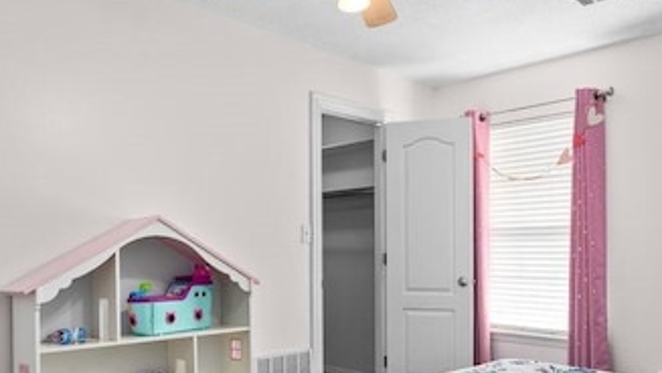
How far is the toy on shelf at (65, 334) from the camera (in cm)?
278.1
